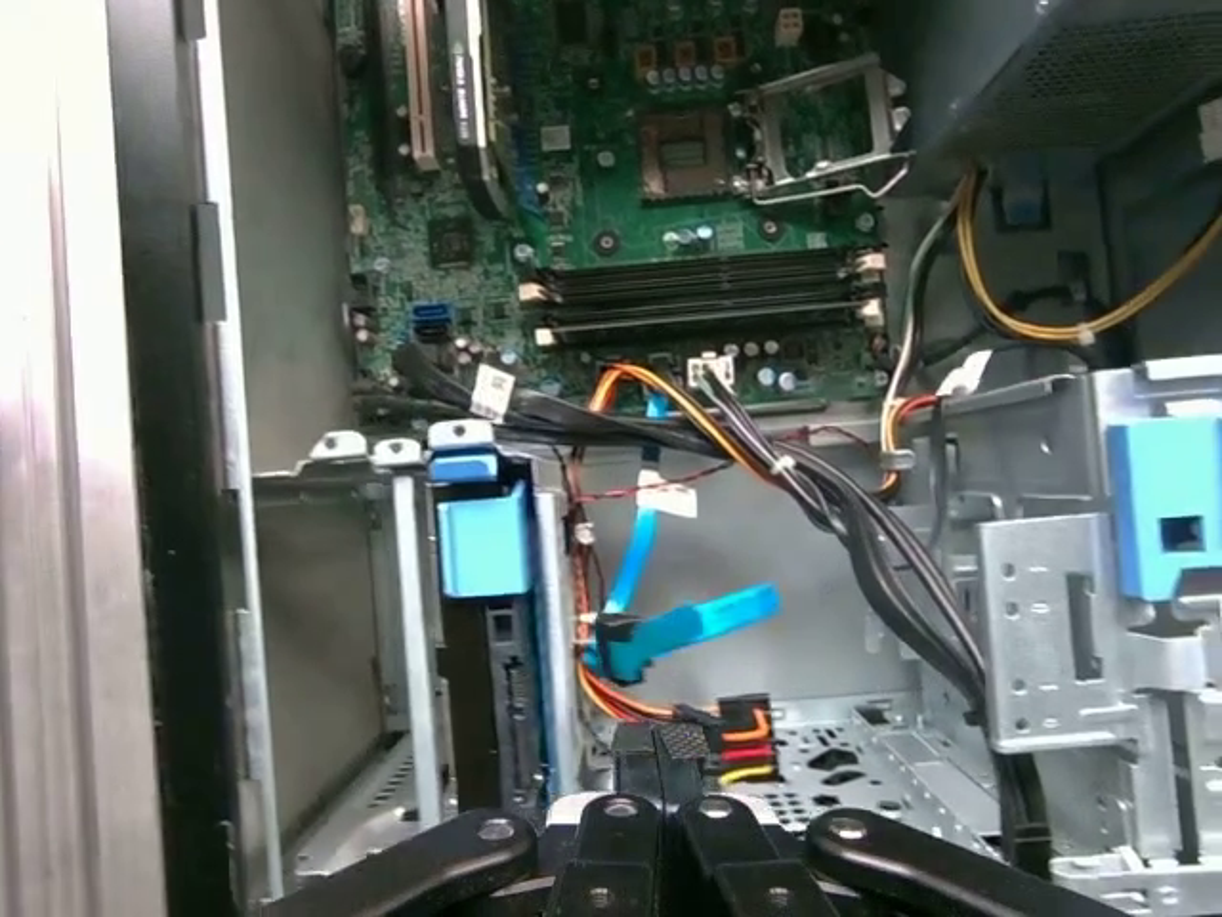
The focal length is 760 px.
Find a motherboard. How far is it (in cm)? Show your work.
Pixel: (596, 182)
Edges: (350, 204), (875, 204)
Apparent span = 875 - 350 = 525 px
True span ~ 24.4 cm
Distance = focal length * true span / apparent span = 760 * 24.4 / 525 = 35.3 cm
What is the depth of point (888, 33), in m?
0.331
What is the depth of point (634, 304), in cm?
34.5
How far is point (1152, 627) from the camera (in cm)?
19.7
